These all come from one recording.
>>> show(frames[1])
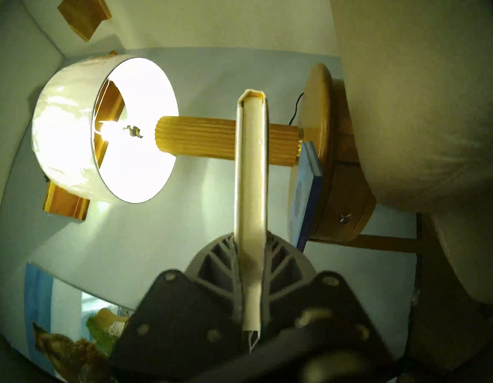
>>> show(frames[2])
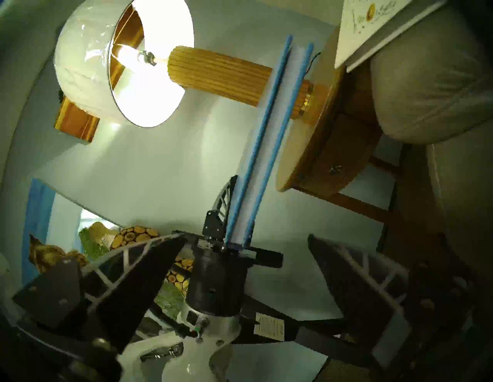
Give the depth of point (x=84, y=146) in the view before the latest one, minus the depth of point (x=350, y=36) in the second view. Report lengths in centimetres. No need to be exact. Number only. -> 26
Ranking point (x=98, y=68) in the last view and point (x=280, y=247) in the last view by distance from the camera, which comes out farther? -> point (x=280, y=247) in the last view
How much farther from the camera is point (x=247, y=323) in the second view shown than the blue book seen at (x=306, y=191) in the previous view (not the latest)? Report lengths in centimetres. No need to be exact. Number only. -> 24
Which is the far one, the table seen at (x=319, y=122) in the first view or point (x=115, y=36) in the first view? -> point (x=115, y=36) in the first view
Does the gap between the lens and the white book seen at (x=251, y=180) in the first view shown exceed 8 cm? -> yes
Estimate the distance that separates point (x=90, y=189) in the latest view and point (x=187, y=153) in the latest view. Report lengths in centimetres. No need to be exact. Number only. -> 55
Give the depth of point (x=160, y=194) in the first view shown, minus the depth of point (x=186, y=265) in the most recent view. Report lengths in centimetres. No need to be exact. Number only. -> 23
